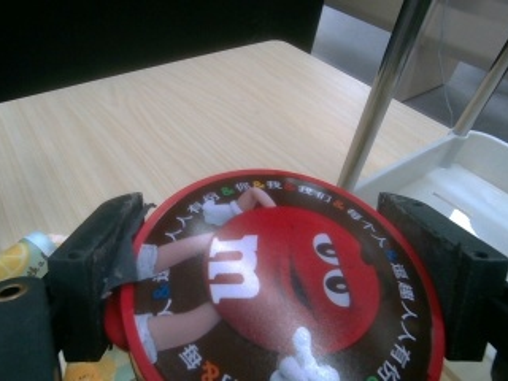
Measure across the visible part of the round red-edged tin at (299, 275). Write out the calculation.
True size: about 6.1 cm
Endpoints: (156, 275), (427, 275)
Apparent size = 427 - 156 = 271 px
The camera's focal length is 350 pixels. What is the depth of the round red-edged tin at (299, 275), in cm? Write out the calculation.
Distance = focal length * true size / apparent size = 350 * 6.1 / 271 = 7.9 cm
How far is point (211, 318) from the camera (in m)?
0.068
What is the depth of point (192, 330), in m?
0.066
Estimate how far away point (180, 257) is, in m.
0.077
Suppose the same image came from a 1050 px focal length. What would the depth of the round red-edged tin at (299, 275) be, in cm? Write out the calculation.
Distance = focal length * true size / apparent size = 1050 * 6.1 / 271 = 23.6 cm
